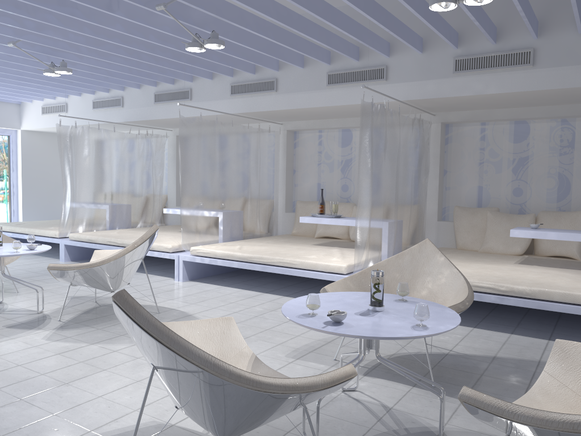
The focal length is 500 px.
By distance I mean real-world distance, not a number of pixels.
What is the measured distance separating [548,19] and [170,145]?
5.90 m

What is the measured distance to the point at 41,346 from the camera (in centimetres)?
338

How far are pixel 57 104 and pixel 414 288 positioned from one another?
7.31 meters

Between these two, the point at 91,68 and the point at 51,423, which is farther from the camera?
the point at 91,68

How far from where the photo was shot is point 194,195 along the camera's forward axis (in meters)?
5.82

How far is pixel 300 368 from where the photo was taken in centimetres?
306

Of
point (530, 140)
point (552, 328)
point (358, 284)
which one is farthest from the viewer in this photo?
point (530, 140)

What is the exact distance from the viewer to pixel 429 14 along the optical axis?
4123 mm

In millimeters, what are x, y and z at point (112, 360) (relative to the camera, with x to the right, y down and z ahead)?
(-1113, 890, 3139)

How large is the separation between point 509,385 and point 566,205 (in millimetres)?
3352

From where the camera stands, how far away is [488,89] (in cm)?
474

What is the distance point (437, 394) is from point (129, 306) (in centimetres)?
139

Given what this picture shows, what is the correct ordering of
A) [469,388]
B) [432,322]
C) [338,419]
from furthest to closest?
1. [338,419]
2. [432,322]
3. [469,388]

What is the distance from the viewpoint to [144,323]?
1.62 metres

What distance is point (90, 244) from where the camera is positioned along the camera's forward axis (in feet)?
21.3

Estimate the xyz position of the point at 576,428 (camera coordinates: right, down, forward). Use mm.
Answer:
(784, 578, 1379)

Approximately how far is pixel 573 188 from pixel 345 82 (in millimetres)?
2732

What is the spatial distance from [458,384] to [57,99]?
26.1 ft

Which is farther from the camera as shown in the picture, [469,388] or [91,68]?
[91,68]

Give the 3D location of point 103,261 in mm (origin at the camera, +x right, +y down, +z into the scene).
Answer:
(-1437, 338, 3869)

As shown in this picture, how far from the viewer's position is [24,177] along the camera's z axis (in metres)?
9.20

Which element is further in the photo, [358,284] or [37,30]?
[37,30]

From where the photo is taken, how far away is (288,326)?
3956 millimetres
